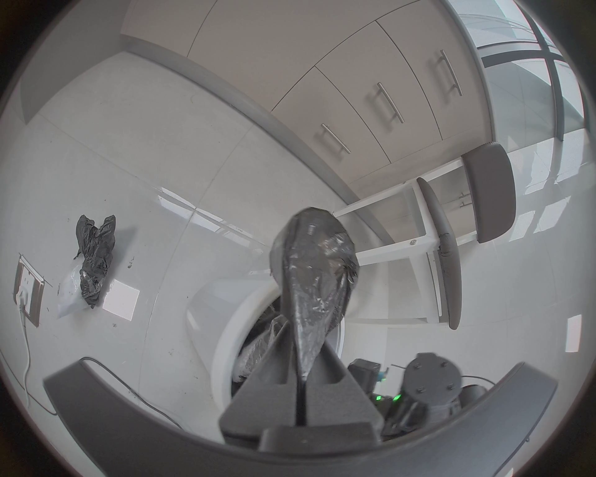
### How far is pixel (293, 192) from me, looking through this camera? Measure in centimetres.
62.2

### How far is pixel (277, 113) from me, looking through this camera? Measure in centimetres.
47.5

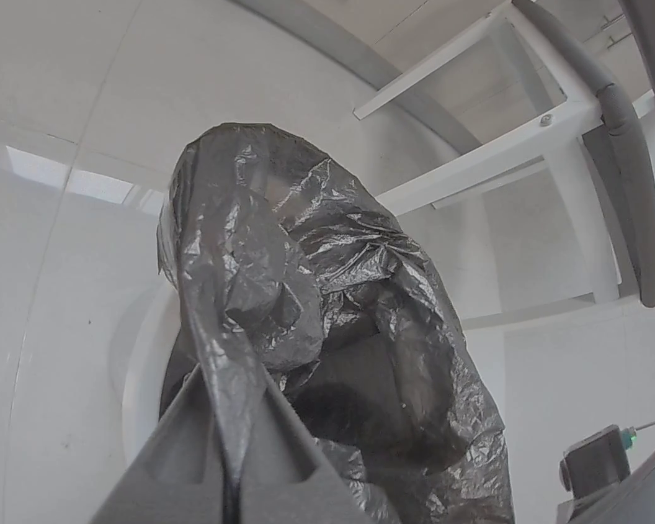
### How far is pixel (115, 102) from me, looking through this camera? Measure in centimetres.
32.3

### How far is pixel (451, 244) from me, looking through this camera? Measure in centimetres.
92.5

